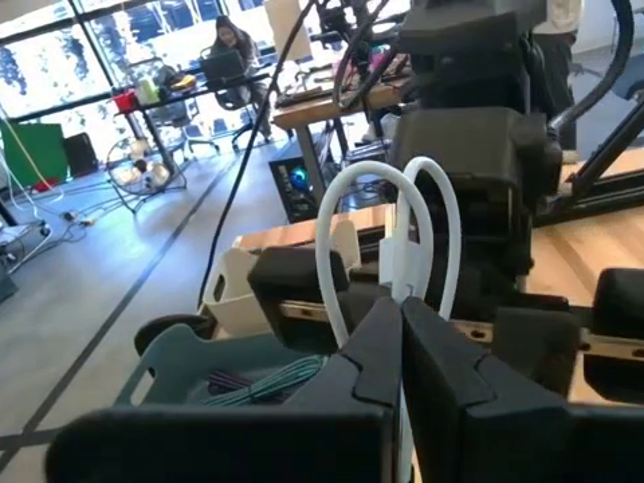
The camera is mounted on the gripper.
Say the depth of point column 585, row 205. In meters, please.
About 0.58 meters
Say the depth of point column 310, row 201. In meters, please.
About 2.55 meters
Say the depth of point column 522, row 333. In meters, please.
About 0.15 meters
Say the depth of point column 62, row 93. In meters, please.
About 4.58 meters
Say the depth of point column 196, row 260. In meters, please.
About 2.83 meters
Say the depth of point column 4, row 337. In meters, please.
About 2.68 meters
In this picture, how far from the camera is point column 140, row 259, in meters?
About 3.11 meters
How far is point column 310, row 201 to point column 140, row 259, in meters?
About 1.36 meters
